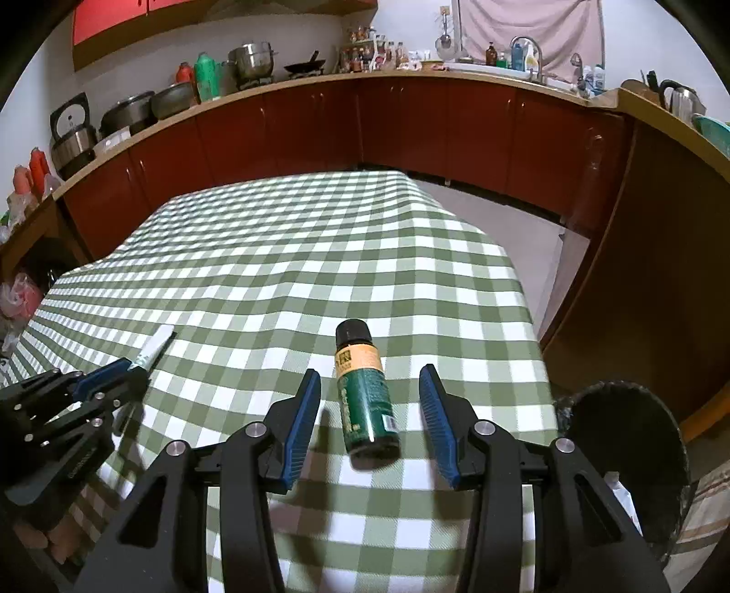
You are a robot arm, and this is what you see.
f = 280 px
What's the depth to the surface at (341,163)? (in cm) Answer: Approximately 169.2 centimetres
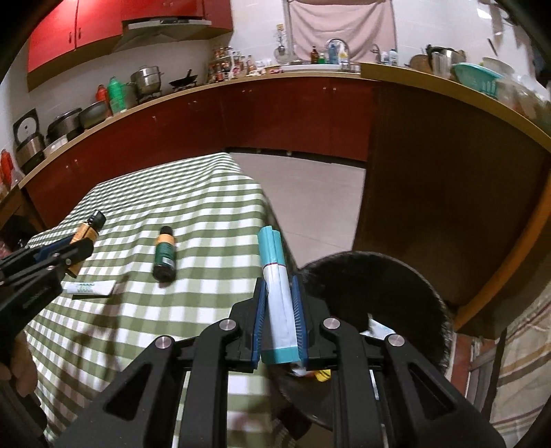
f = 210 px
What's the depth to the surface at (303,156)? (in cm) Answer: Approximately 182.0 centimetres
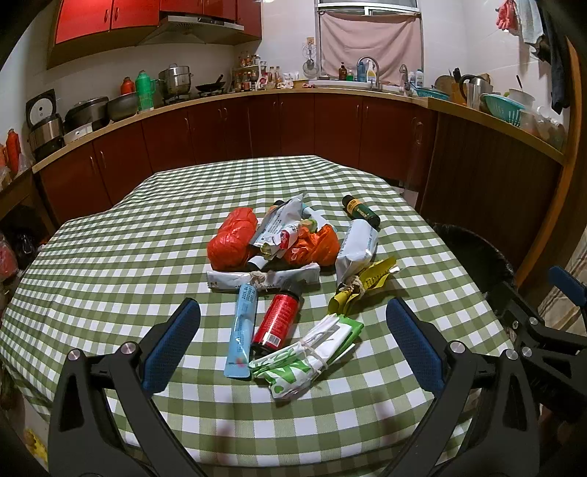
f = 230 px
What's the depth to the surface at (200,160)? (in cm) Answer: Approximately 150.5 centimetres
